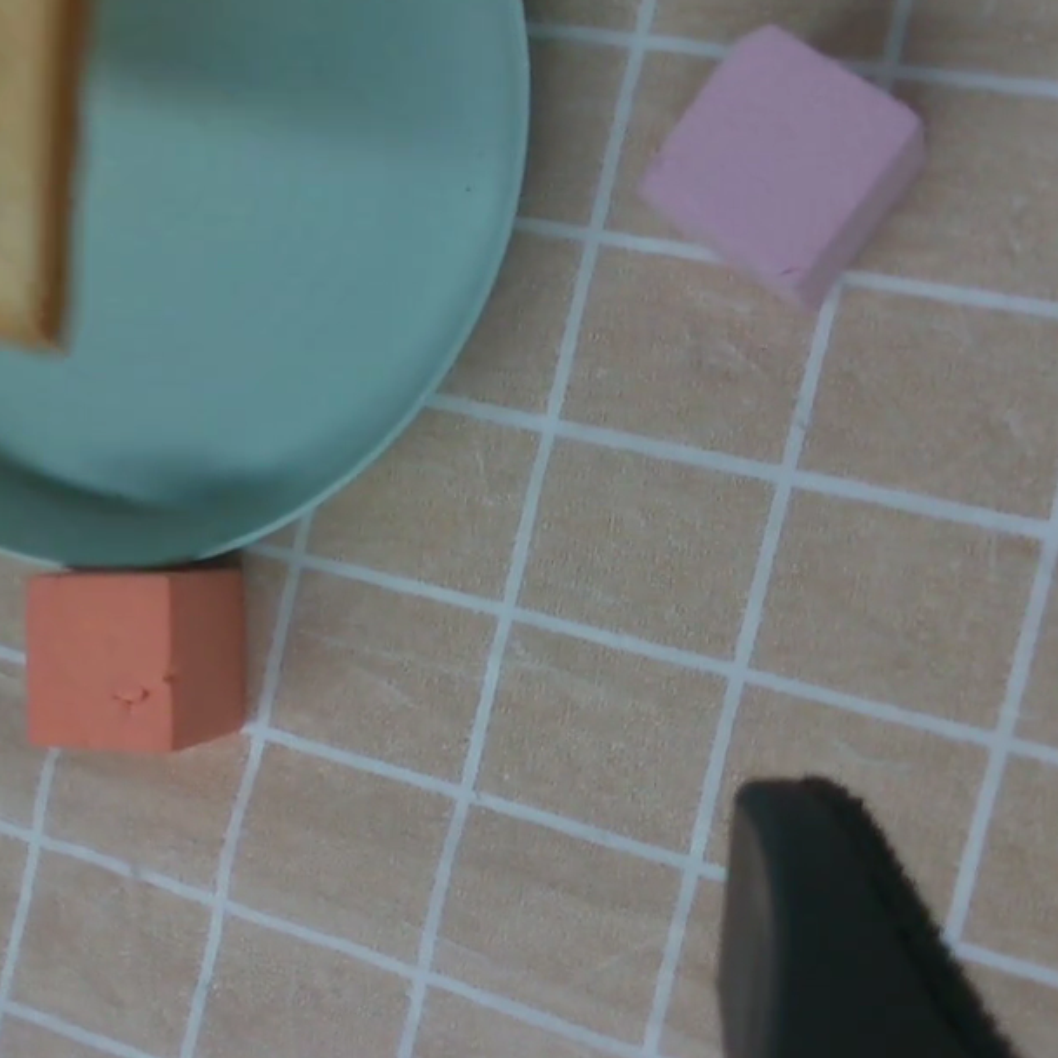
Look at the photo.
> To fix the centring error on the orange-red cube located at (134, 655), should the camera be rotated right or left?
Left
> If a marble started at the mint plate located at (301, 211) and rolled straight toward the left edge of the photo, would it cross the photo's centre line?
No
